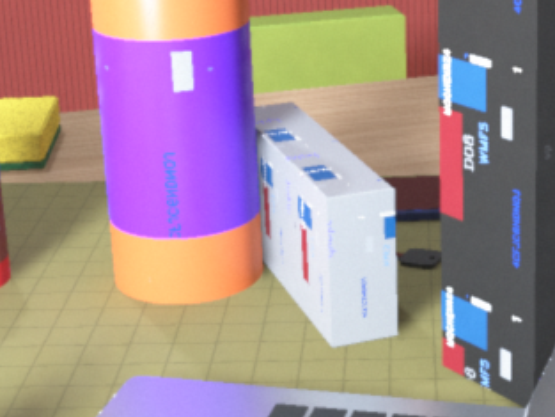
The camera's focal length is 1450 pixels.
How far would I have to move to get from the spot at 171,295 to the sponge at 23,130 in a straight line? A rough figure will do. Approximately 29 centimetres
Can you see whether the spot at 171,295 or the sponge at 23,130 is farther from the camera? The sponge at 23,130
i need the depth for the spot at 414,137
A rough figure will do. Approximately 112 centimetres
